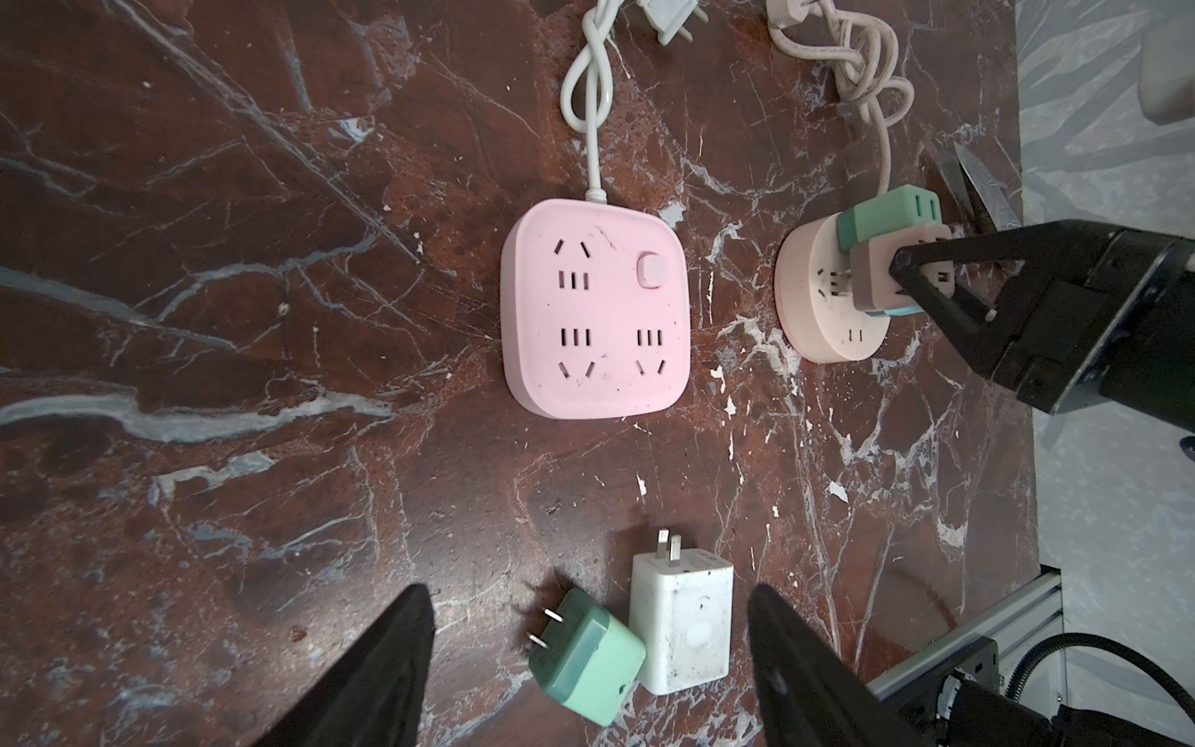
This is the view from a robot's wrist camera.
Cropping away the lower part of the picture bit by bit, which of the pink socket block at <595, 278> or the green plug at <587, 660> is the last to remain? The pink socket block
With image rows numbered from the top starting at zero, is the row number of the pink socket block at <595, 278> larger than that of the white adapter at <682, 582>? No
